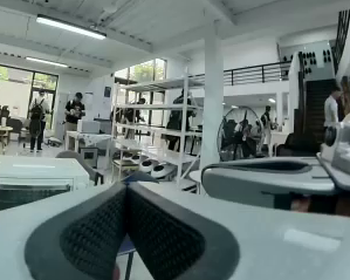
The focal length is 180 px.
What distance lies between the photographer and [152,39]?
330.0 centimetres

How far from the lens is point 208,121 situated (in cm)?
288.3

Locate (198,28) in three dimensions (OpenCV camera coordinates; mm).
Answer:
(518, -1960, 2842)

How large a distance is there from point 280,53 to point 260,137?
7.26 m

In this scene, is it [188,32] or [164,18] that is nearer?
[164,18]

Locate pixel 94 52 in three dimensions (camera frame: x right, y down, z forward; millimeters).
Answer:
(-2080, -2293, 3914)

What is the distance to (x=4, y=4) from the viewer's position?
1.27 m

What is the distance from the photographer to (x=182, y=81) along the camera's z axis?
2.78 meters

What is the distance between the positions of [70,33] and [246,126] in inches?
145.78

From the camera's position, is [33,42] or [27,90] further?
[27,90]

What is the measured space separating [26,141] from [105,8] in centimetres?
472.9

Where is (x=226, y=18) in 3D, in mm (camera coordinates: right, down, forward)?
(847, -1696, 2221)

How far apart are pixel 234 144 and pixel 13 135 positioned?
5.78 metres

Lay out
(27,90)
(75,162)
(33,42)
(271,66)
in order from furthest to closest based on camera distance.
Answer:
(271,66), (27,90), (33,42), (75,162)

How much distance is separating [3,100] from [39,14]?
3.33 metres

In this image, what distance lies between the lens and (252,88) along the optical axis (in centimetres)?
780.6

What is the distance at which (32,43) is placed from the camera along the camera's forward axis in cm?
296.5

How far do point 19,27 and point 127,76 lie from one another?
3334 millimetres

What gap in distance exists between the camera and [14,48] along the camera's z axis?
9.312 ft

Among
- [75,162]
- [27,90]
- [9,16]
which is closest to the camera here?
[75,162]

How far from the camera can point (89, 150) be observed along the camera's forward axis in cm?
332.3

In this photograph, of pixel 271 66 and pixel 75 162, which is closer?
pixel 75 162

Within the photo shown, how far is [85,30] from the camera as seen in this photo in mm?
2166
